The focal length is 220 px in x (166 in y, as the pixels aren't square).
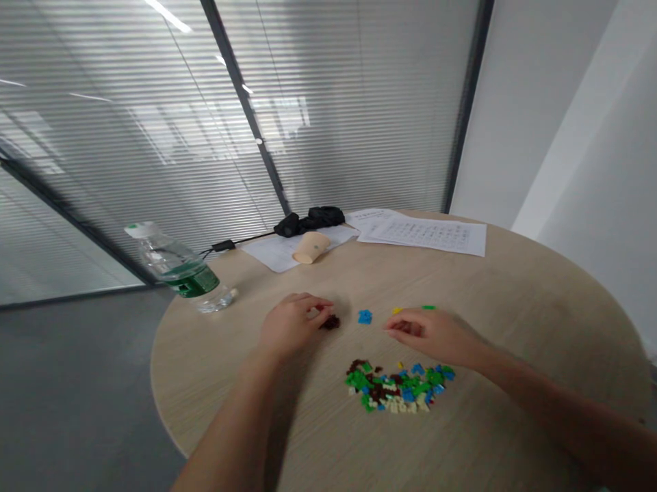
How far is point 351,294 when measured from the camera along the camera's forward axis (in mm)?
424

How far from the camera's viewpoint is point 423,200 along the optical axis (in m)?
1.393

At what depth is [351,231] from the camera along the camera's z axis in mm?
667

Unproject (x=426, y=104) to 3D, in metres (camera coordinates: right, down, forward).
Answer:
(0.513, -0.993, 1.092)

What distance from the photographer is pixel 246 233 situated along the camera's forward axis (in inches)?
57.27

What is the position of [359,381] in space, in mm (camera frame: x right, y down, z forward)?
(39, 226, 270)

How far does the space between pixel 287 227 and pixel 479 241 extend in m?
0.534

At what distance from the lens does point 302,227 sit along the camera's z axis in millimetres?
701

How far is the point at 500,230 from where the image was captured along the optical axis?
21.88 inches

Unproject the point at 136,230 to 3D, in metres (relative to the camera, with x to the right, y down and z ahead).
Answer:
(-0.249, -0.027, 0.325)

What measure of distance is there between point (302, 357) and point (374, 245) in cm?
37.1

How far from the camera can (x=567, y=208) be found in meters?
0.775

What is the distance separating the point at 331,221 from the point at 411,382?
1.822 ft

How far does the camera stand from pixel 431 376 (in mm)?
258

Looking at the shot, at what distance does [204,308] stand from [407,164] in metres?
1.501

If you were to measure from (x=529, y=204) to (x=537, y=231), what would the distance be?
0.175m

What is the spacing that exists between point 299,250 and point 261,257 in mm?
131

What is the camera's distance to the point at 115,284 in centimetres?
162.3
